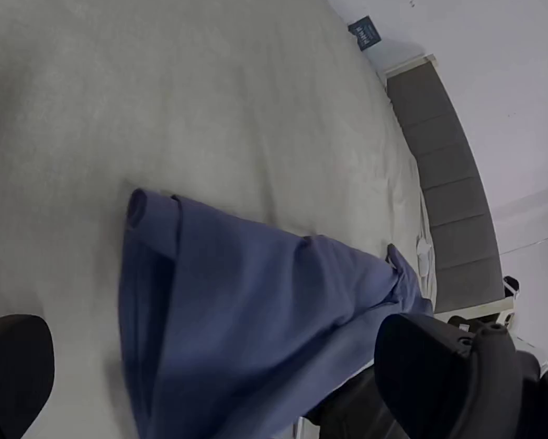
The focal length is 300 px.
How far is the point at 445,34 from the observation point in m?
1.189

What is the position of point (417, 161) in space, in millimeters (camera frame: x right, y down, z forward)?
(614, -222, 1164)

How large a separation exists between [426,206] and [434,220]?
6.5cm

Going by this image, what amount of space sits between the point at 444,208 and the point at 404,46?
847mm

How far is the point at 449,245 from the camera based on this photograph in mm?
1032

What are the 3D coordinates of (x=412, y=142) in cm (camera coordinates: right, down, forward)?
(61.3, -30.9, 119.3)

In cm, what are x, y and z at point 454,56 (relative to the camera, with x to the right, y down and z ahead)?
(106.9, -84.8, 133.8)

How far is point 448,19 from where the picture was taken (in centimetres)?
109.2

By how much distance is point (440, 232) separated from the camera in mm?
1063

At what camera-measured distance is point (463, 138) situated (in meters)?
1.073

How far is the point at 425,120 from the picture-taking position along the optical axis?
1176 mm

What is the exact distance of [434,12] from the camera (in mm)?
1063

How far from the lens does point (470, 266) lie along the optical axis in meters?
0.969

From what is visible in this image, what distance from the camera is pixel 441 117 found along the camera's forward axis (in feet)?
3.729
